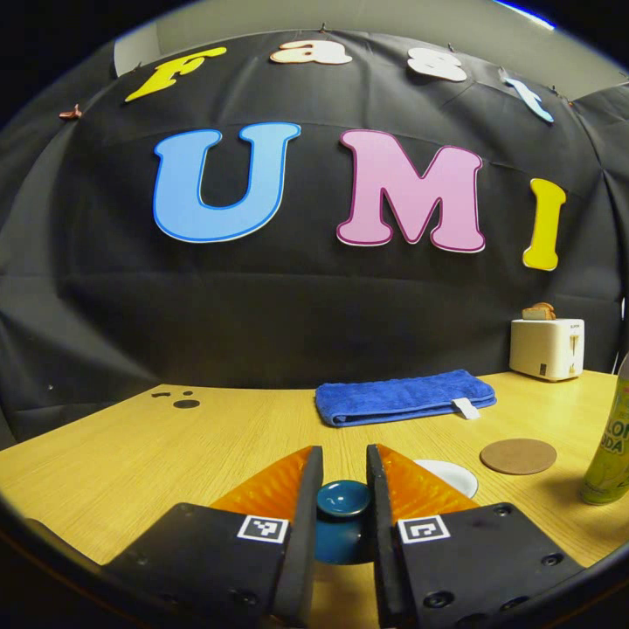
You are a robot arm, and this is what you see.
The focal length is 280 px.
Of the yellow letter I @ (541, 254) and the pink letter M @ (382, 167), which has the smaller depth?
The pink letter M
